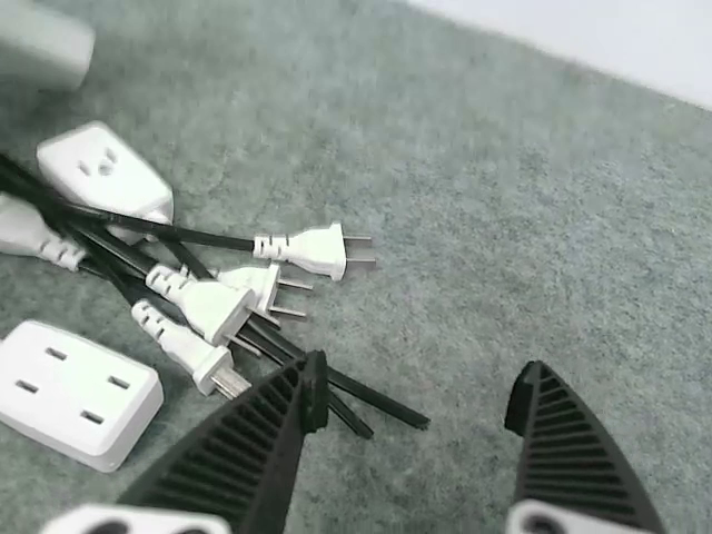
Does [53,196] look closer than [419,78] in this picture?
Yes

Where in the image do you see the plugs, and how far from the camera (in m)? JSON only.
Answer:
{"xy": [213, 304], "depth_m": 0.176}

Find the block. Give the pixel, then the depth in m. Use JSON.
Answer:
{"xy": [72, 389], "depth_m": 0.151}

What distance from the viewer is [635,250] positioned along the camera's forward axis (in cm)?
25.7

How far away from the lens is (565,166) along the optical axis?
0.28 meters

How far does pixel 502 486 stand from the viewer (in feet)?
0.59

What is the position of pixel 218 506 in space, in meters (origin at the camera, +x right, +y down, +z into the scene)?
(-0.023, 0.038, 0.080)

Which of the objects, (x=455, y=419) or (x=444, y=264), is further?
(x=444, y=264)

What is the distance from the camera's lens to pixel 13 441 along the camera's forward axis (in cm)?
15.5

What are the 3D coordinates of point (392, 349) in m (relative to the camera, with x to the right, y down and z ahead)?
(0.010, 0.033, 0.199)

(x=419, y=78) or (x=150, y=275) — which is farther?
(x=419, y=78)

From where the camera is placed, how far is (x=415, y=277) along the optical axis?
0.22 m

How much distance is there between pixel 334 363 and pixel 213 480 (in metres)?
0.11

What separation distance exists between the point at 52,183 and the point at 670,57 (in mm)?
399

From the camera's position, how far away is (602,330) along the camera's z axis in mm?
226

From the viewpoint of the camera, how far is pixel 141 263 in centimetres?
18.9

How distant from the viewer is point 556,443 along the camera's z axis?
0.10 metres

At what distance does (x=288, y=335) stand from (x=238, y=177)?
0.08 metres

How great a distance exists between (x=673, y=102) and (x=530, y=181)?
0.15 m
